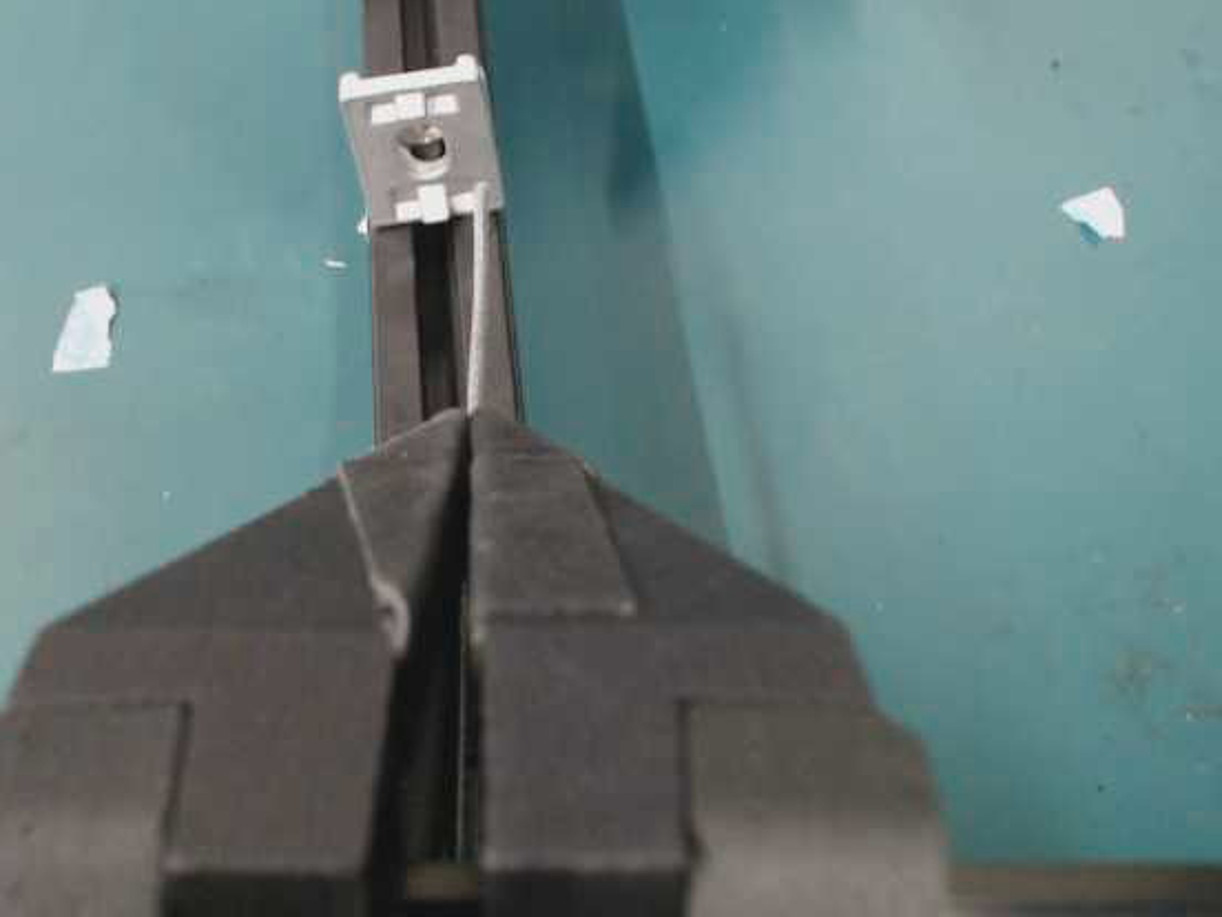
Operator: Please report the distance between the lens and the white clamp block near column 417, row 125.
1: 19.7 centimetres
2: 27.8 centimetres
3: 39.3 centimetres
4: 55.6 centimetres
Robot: 1: 19.7 centimetres
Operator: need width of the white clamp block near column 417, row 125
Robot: 1.9 centimetres
